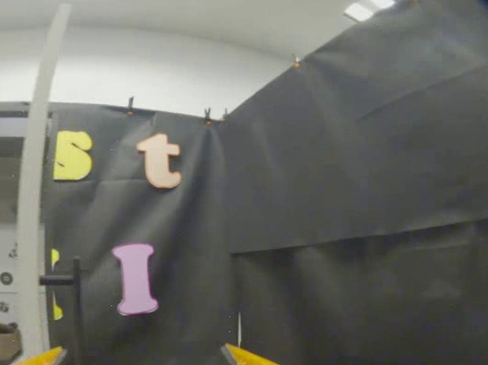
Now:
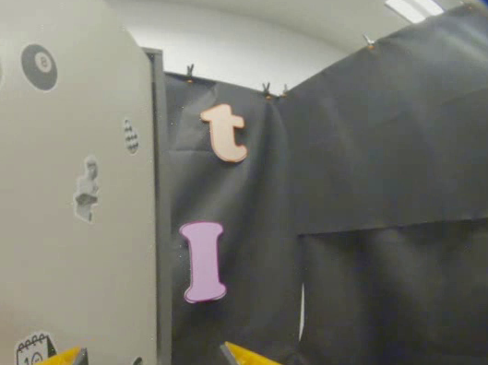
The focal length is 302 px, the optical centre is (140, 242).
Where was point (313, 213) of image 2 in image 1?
[243, 232]
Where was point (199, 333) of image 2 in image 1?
[136, 342]
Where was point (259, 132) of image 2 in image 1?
[196, 158]
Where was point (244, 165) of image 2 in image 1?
[177, 190]
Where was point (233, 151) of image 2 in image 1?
[167, 178]
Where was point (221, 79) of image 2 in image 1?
[161, 109]
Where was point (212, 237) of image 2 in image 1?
[143, 257]
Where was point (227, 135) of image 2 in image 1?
[161, 163]
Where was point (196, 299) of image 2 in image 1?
[128, 312]
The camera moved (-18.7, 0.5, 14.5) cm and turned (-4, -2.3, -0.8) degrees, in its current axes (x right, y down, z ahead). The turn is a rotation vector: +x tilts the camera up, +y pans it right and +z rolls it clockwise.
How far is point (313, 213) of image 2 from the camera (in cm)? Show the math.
Match in image 1: (243, 232)
Lens distortion: too large to triangulate
Estimated depth ~ 101.9 cm
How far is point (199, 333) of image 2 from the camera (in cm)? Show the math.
Match in image 1: (136, 342)
Lens distortion: too large to triangulate
Estimated depth ~ 101.0 cm
